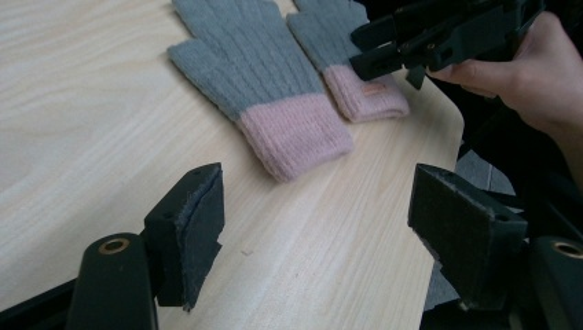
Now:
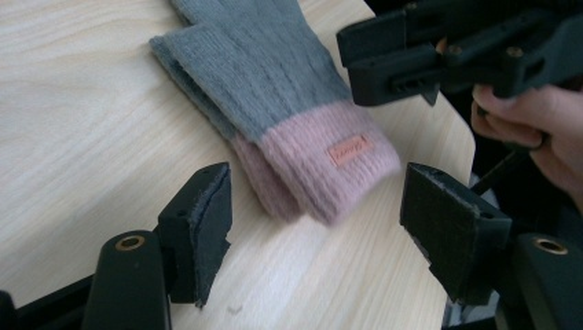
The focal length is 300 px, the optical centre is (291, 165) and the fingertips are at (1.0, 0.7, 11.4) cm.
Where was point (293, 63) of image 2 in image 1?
[271, 65]
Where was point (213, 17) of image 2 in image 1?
[210, 30]
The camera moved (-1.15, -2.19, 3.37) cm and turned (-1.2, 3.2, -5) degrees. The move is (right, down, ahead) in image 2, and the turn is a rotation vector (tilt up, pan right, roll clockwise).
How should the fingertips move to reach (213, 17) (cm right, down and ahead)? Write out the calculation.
Match in image 1: (210, 30)
Lens distortion: small
Corrected for the turn = (210, 30) rotated by (1.2, -3.2, 5) degrees = (204, 13)
Parallax in x = 204 − 213 = -9 px, too small to triangulate
Depth by eye ≈ 17.4 cm
Right of the camera = (x − centre x) × depth ÷ focal length = (213 − 291) × 17.4 ÷ 300 = -4.5 cm
Down from the camera = (y − centre y) × depth ÷ focal length = (17 − 165) × 17.4 ÷ 300 = -8.6 cm
From the fingertips = (right, down, depth) − fingertips = (-4.5, -8.6, 17.4) − (1.0, 0.7, 11.4) = (-5.5, -9.3, 6.0) cm
If I closed now, would that point be between the fingertips? no
